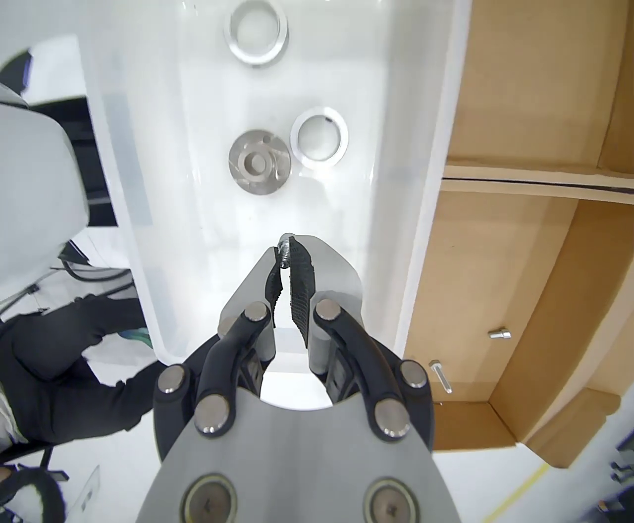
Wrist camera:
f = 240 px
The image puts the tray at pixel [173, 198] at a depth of 217mm.
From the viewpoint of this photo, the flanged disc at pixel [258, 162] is 204mm away.
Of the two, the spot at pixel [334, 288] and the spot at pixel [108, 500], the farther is the spot at pixel [108, 500].
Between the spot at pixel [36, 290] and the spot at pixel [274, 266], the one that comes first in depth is the spot at pixel [274, 266].
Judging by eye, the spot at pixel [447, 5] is 104mm from the camera.
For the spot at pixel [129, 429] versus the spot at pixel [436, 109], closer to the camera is the spot at pixel [436, 109].
